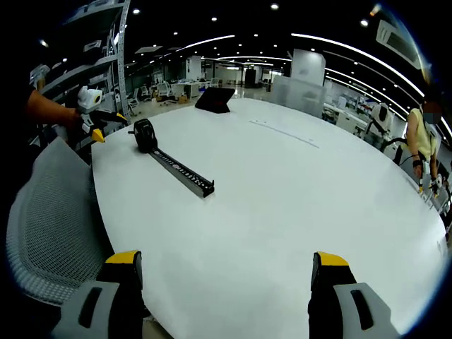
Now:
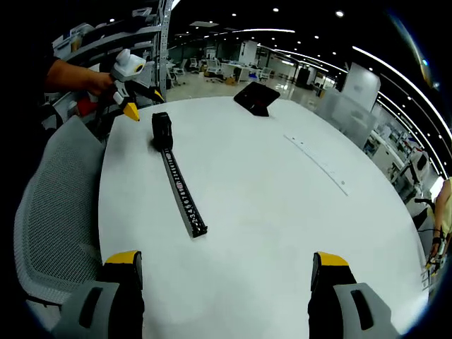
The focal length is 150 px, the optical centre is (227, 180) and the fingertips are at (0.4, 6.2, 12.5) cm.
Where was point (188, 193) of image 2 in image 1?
[186, 168]
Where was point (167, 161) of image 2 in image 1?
[157, 156]
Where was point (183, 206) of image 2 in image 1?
[187, 178]
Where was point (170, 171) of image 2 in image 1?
[163, 161]
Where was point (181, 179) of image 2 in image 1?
[175, 162]
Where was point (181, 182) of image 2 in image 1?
[177, 164]
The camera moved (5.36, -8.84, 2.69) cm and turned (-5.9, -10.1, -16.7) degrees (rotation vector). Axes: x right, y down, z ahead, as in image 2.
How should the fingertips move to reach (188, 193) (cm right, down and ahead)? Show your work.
Same point in image 1: (186, 168)
Lens distortion: small
With the camera's turn undone = (186, 168) rotated by (5.9, 10.1, 16.7) degrees = (220, 146)
Disparity in y = 146 - 193 = -47 px
Pixels from centre = 146 - 180 = -34 px
Depth = (focal length × move down - pixels from centre × move ahead) / disparity = (150 × (-8.84) - (-34) × 2.69) / (-47) = (-1326 - (-91.46)) / (-47) = -1234.54 / (-47) = 26.3 cm
Right of the camera ≈ -7.2 cm
Down from the camera ≈ 2.4 cm
Offset = (right, down, depth) - fingertips = (-7.2, 2.4, 26.3) - (0.4, 6.2, 12.5) = (-7.6, -3.8, 13.8) cm
Would closing now pinch that exact spot? no
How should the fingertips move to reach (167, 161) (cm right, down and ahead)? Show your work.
Same point in image 1: (157, 156)
Lens distortion: too large to triangulate
Depth by eye ≈ 31.0 cm
Right of the camera ≈ -13.2 cm
Down from the camera ≈ -4.1 cm
Offset = (right, down, depth) - fingertips = (-13.2, -4.1, 31.0) - (0.4, 6.2, 12.5) = (-13.6, -10.3, 18.5) cm
Would closing now pinch that exact spot? no
